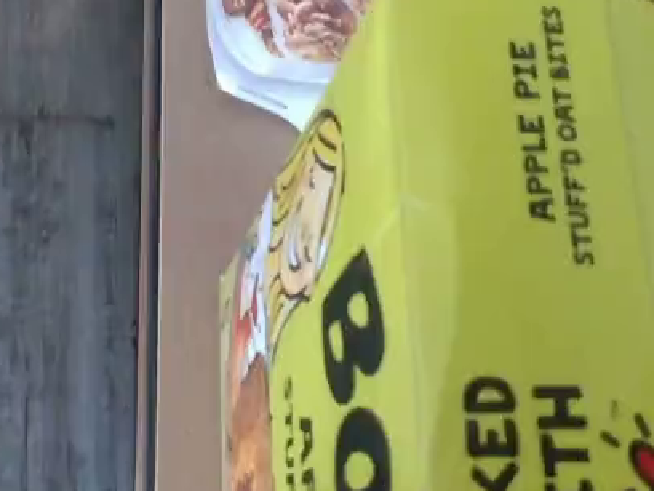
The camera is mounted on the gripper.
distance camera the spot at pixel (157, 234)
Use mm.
296 millimetres

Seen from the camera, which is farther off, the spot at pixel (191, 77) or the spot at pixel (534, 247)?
the spot at pixel (191, 77)

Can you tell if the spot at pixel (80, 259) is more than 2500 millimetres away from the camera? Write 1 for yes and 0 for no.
0

